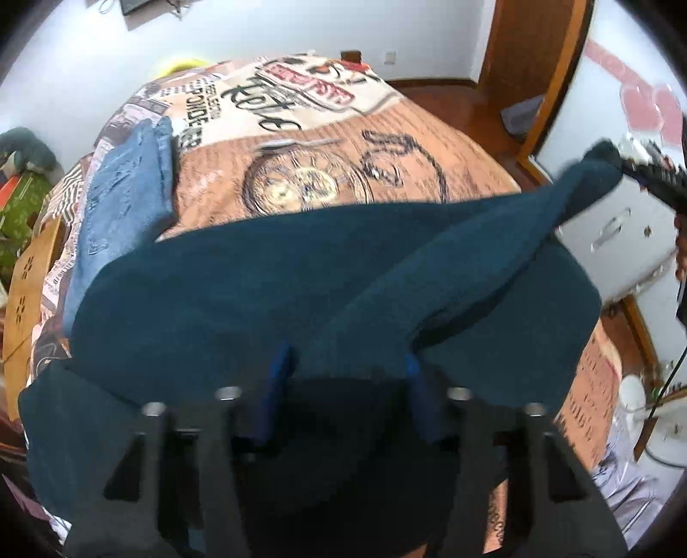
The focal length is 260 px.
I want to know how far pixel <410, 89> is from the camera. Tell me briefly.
1463 mm.
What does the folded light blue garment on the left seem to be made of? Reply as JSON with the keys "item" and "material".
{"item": "folded light blue garment", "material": "denim"}
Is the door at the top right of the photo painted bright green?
No, the door is brown.
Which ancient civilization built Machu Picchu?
Machu Picchu was built by the Inca.
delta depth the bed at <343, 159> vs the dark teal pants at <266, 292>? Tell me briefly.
Approximately 126 mm.
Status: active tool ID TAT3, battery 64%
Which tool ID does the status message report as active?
TAT3
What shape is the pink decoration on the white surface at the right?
Hearts
